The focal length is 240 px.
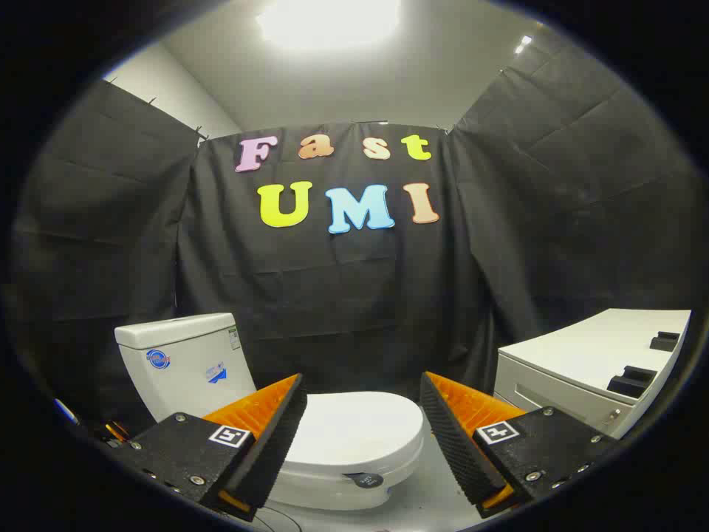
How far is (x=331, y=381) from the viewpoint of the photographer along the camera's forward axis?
1096 mm

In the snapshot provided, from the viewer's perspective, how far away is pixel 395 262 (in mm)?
1285

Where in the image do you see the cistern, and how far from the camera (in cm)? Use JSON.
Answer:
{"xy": [182, 362], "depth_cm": 37.7}

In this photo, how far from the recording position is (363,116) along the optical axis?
2.60 meters

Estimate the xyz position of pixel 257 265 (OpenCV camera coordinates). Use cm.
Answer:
(-51.6, -0.6, 121.4)

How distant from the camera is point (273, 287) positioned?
3.923ft

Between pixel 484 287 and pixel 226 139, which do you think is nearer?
pixel 484 287

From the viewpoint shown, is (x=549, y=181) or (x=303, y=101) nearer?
(x=549, y=181)

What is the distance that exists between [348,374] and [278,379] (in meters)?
0.36

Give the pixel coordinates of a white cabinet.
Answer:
(574, 362)

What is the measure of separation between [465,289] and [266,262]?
1.09 meters

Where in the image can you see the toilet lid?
[356,428]

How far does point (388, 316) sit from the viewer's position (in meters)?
1.20

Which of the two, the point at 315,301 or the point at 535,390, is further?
the point at 315,301

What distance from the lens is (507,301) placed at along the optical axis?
93.8 cm

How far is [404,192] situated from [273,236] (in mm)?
834

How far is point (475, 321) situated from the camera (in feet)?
3.90

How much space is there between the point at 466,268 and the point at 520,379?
3.277ft

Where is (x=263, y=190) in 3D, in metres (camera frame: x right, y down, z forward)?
(-0.561, -0.533, 1.344)

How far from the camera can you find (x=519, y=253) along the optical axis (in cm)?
91.2
